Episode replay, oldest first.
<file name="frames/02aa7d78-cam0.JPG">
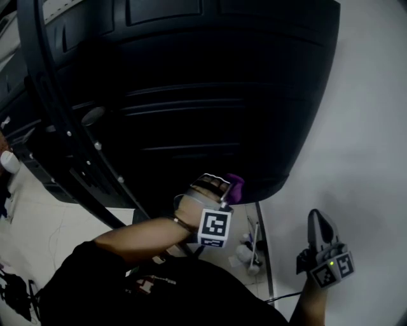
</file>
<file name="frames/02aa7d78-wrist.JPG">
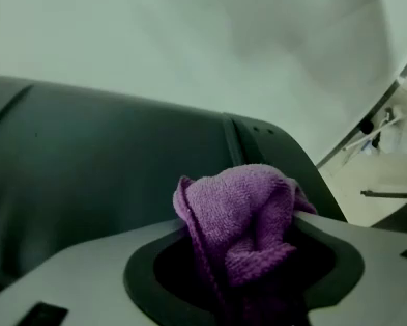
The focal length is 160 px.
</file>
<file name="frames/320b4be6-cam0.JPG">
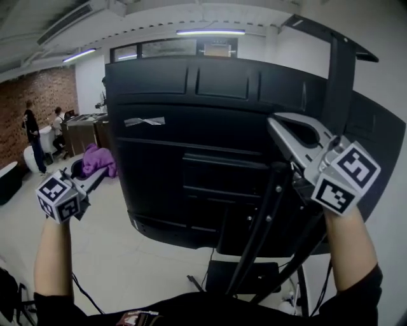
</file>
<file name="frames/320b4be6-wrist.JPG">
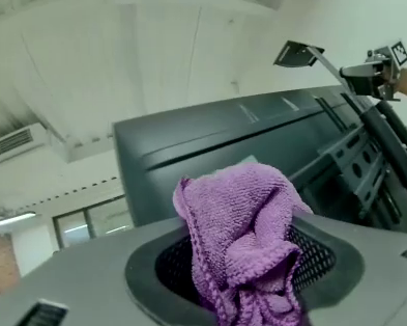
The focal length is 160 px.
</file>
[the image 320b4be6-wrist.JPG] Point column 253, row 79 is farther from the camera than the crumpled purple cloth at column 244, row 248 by 158 cm.
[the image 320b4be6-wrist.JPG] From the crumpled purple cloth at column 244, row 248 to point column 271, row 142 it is 24 cm.
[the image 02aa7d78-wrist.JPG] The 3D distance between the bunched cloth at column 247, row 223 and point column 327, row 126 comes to 79 cm.
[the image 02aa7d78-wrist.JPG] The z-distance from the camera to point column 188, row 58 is 38 cm.
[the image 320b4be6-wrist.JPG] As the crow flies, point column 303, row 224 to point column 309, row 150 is 26 cm.
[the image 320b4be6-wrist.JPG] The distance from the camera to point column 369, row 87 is 21 cm.
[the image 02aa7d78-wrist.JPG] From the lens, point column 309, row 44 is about 32 cm away.
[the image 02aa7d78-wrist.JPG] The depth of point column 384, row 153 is 51 cm.
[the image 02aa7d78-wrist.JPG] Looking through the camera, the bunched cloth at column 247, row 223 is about 9 cm away.
